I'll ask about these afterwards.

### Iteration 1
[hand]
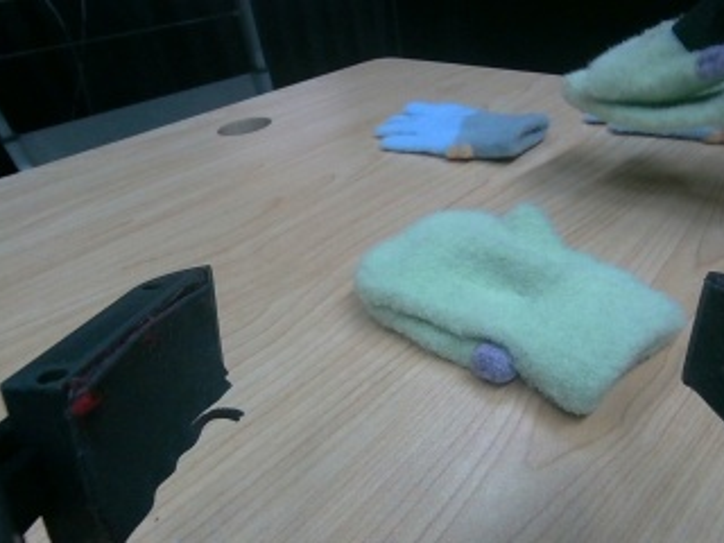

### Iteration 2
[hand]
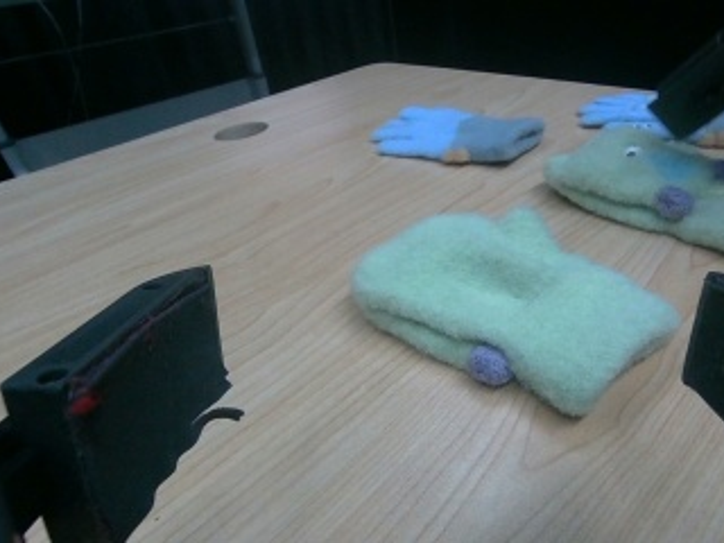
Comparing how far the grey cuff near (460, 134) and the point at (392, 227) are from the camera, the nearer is the point at (392, 227).
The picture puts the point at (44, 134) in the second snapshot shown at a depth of 1.403 metres.
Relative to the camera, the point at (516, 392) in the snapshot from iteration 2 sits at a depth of 0.163 metres.
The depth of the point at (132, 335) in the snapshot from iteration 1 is 0.075 metres.
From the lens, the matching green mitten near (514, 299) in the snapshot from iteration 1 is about 0.172 metres away.
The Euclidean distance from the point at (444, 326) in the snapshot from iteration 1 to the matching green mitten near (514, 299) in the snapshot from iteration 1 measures 0.027 metres.
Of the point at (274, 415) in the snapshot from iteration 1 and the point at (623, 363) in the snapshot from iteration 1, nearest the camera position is the point at (623, 363) in the snapshot from iteration 1.
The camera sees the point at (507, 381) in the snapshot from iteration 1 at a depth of 0.163 metres.
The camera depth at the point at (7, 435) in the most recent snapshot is 0.066 metres.
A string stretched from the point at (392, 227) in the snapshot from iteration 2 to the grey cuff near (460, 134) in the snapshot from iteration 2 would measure 0.114 metres.
